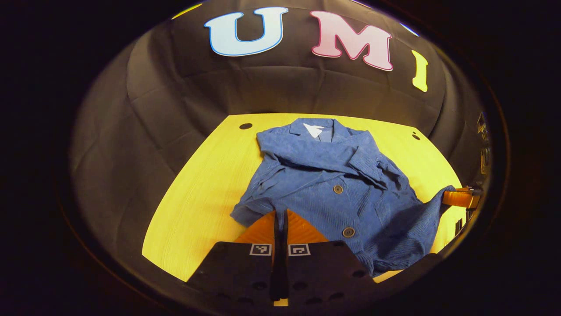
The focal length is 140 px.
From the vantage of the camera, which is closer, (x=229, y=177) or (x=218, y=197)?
(x=218, y=197)

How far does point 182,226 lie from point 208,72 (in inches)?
24.98

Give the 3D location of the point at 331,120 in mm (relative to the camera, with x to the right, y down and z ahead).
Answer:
(211, -193, 529)

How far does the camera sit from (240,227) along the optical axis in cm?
24.4

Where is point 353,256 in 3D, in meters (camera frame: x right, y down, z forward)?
(0.043, 0.064, 0.057)

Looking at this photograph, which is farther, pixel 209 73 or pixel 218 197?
pixel 209 73

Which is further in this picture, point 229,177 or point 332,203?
point 229,177

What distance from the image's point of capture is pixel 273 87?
0.520 m

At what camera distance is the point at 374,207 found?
0.241 m

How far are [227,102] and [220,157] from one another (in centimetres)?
35.9

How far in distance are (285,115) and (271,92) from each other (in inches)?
5.48

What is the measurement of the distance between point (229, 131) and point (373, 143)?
54.9cm

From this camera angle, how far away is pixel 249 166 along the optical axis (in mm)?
375

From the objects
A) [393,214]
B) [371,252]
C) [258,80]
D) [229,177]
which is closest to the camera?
[371,252]

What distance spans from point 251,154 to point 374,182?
35.2 centimetres

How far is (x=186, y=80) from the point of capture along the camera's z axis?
434 mm

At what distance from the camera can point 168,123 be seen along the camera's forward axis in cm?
54.0

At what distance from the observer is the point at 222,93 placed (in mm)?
537

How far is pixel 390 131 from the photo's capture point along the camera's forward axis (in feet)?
1.701

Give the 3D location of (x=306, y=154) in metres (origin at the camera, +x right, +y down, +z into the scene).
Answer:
(0.068, -0.022, 0.358)

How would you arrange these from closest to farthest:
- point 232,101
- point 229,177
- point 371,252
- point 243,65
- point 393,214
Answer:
point 371,252 → point 393,214 → point 229,177 → point 243,65 → point 232,101

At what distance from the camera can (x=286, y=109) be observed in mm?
624

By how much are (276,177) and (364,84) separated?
0.585 m
